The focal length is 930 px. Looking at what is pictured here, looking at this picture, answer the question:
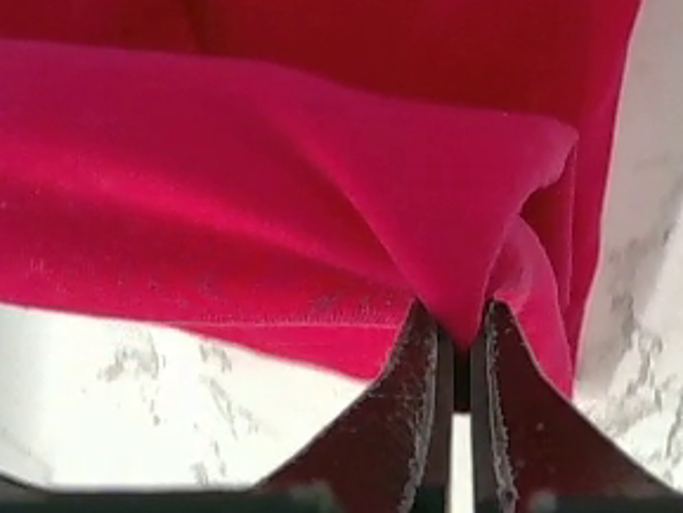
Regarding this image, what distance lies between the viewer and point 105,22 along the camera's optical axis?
288mm

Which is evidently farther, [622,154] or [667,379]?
[667,379]

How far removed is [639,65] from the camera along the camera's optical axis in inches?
9.40

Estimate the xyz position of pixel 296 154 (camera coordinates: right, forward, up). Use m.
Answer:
(-0.007, 0.153, 0.017)

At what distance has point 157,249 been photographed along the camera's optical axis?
0.176 metres

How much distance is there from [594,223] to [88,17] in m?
0.165

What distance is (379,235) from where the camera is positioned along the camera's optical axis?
0.478ft

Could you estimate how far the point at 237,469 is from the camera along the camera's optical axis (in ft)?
1.335

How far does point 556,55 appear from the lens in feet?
0.774

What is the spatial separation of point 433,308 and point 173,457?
30.7 cm

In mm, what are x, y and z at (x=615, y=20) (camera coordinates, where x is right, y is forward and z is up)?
(70, 226, 60)

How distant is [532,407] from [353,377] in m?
0.249

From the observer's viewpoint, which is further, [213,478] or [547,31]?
[213,478]

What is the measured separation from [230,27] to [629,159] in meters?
0.122

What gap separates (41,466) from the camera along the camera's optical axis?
46.9cm

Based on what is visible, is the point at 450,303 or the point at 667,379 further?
the point at 667,379

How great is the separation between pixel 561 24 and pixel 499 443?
167 mm

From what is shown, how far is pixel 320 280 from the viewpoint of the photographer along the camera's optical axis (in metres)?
0.164

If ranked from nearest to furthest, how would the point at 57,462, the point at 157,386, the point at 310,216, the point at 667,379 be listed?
1. the point at 310,216
2. the point at 667,379
3. the point at 157,386
4. the point at 57,462

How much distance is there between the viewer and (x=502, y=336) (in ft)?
0.409

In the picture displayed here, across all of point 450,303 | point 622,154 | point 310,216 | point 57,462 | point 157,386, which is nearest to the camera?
point 450,303

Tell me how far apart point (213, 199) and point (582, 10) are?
0.117 m

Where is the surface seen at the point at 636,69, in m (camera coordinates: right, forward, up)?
(0.080, 0.240, 0.050)
